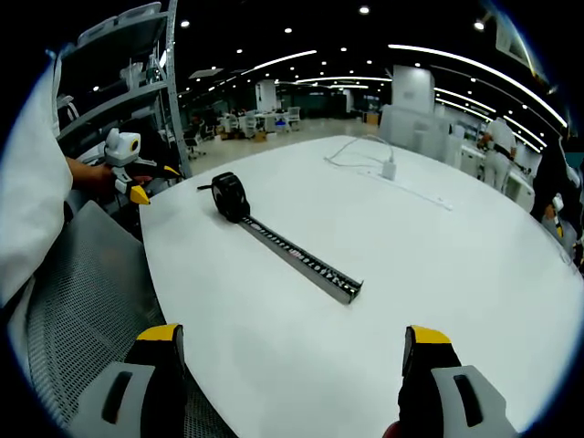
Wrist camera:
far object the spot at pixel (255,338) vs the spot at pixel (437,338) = the spot at pixel (255,338)
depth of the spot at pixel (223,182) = 32.7 centimeters
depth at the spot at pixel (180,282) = 23.3 centimeters
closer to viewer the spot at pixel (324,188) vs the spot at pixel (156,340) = the spot at pixel (156,340)
